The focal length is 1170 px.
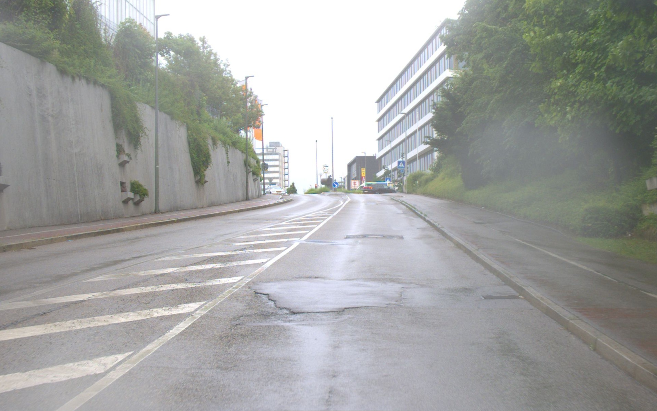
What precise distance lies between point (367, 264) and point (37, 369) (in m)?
11.7

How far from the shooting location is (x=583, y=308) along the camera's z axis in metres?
12.7

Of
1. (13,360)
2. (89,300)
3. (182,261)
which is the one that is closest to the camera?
(13,360)

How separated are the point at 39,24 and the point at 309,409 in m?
32.6

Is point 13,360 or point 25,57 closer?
point 13,360

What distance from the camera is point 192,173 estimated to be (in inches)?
2144

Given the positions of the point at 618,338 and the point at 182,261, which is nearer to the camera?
the point at 618,338

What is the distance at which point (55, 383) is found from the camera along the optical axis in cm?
869

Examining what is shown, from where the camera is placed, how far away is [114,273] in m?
18.3

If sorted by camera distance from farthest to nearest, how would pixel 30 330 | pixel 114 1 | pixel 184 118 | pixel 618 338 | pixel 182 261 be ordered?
1. pixel 184 118
2. pixel 114 1
3. pixel 182 261
4. pixel 30 330
5. pixel 618 338

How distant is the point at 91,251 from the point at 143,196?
21.1m

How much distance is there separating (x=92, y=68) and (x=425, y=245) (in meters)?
18.2

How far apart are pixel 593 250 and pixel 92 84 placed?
2250 cm

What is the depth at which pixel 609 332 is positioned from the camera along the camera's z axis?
1099cm

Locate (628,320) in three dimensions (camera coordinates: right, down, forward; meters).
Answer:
(3.04, 1.19, 11.80)

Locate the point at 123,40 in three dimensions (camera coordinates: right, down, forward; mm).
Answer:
(-8415, -6614, 48640)

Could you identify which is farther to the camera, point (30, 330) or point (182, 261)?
point (182, 261)

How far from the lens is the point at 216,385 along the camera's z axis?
861 cm

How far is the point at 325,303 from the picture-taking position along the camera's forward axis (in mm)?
14466

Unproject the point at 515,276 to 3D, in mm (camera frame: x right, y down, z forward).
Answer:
(2848, 1120, 17646)

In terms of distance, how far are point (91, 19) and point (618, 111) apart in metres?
21.5

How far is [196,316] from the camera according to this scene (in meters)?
12.8

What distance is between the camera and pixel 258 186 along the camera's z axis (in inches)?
3020
